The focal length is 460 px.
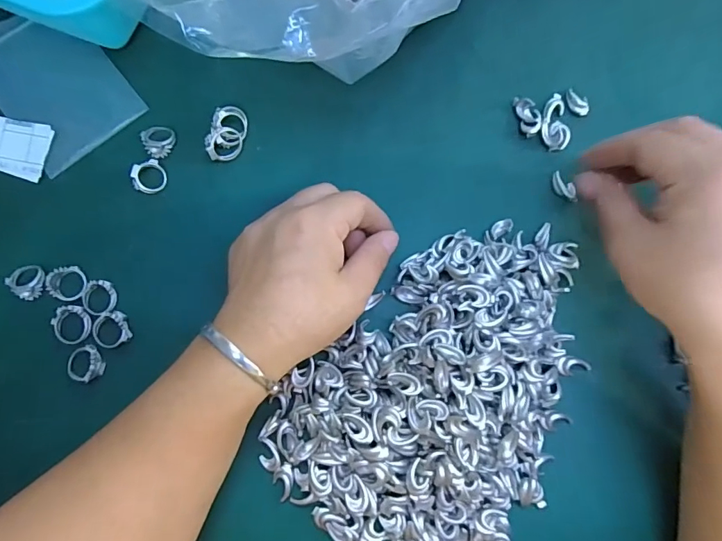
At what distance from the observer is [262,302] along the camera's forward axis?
0.221 meters

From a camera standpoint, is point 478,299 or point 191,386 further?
point 478,299

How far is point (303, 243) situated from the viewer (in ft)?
0.739

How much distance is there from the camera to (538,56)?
329mm

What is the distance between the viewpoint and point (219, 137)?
28.9cm

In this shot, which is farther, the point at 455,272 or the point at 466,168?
the point at 466,168

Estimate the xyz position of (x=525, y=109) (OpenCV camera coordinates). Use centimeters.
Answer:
(10.7, -10.6, 32.0)

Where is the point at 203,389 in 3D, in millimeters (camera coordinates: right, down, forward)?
(-76, 57, 211)

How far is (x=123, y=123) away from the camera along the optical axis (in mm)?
288

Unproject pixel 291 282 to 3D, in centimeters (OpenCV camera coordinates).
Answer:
(-3.5, 0.6, 22.2)

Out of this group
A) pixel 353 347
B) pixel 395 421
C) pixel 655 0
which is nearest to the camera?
pixel 395 421

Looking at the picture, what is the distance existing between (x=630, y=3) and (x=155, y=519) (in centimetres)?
43.3

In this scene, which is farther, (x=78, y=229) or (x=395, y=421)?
(x=78, y=229)

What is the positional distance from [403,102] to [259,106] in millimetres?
97

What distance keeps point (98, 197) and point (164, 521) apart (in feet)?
0.647

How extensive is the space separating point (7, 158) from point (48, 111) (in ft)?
0.136

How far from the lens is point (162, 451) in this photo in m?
0.204

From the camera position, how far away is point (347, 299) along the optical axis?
23.7 centimetres

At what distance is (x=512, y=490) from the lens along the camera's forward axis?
0.878ft

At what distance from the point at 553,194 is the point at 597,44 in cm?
11.4

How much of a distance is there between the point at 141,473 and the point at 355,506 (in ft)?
0.370

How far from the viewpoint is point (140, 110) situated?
0.967ft

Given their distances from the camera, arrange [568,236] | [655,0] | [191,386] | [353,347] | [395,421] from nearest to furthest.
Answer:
1. [191,386]
2. [395,421]
3. [353,347]
4. [568,236]
5. [655,0]
